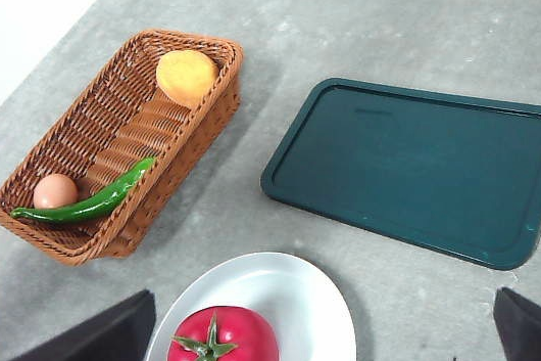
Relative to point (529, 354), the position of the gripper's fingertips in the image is higher.
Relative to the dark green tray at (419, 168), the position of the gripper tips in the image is lower.
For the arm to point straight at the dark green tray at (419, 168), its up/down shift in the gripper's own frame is 2.5 inches down.
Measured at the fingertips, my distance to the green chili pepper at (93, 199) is 17.6 inches.
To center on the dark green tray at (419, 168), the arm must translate right.
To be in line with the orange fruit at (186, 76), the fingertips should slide 6.0 inches left.
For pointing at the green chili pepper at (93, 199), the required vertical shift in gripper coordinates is down.
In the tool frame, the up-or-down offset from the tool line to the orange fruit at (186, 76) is 0.3 inches up.
